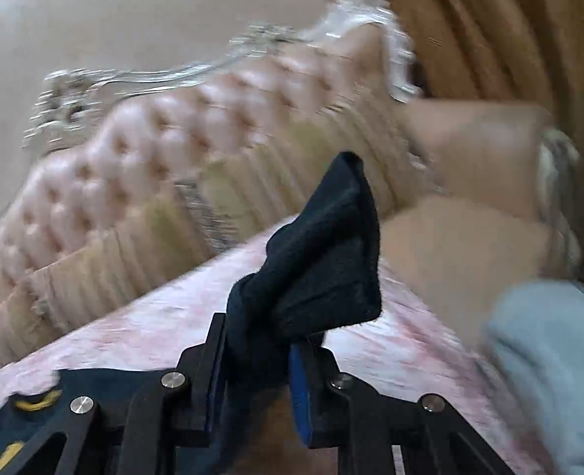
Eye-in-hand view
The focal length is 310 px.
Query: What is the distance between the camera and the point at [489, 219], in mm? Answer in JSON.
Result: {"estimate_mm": 579}
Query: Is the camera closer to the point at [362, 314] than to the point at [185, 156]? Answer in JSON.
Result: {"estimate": true}
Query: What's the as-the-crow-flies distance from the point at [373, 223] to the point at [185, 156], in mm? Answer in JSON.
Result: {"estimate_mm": 782}
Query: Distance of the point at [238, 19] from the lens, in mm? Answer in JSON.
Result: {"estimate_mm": 894}
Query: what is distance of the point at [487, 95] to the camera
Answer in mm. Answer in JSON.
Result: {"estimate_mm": 666}
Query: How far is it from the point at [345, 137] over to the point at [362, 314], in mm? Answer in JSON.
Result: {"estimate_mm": 682}
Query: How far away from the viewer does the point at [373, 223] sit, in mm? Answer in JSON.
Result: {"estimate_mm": 81}
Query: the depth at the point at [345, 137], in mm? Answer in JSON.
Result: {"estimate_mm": 701}
